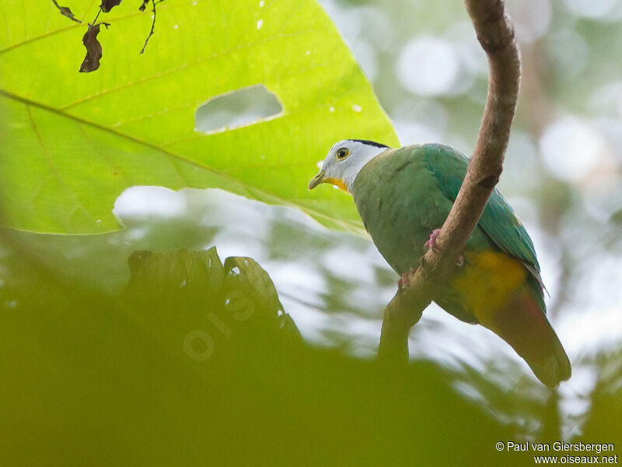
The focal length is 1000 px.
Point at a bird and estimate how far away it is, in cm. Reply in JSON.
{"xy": [483, 261], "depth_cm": 65.5}
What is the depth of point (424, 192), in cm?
65.4
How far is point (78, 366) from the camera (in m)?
0.32
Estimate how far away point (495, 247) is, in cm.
66.1
